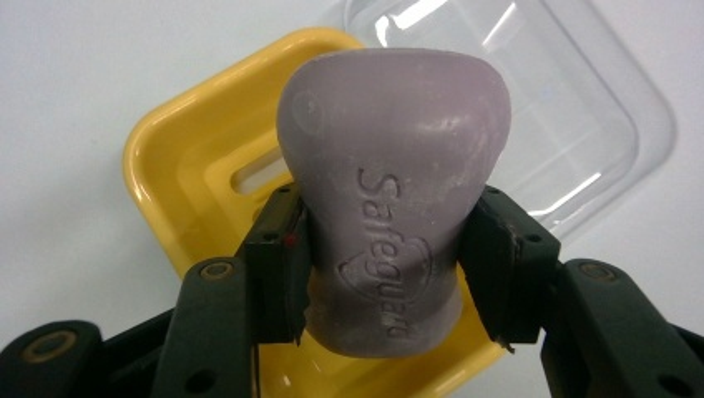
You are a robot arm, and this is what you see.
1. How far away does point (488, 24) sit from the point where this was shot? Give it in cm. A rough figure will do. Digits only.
16
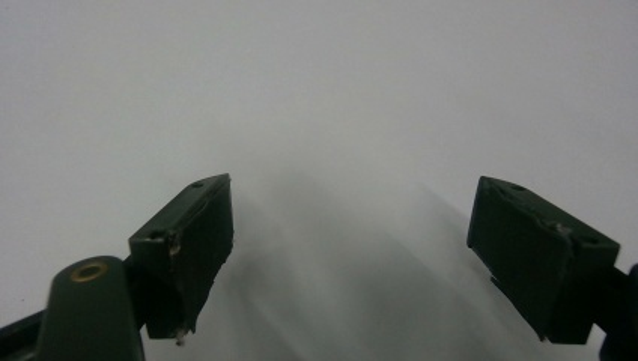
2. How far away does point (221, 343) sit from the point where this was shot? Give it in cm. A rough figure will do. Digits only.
11
